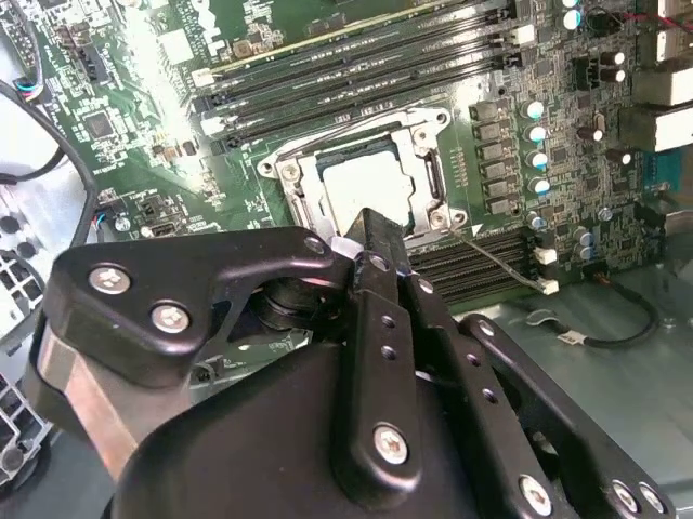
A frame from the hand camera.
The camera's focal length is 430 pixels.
**point (672, 381) further from lens than point (650, 242)
Return a boolean.**
False

**What's the camera's distance to point (483, 93)? Measure in centimeters.**
~21.7 cm

**Point (650, 242) to point (567, 186), how far? Measure in centimeters.**
~6.5 cm

**Which is further off, point (567, 186) or point (674, 407)?**
Point (567, 186)

**Along the viewing direction, how far away is point (221, 243)? Measure in centimeters.**
~9.8 cm

**How far is point (652, 383) located from point (483, 93)? Measure in centimeters.**
~15.9 cm

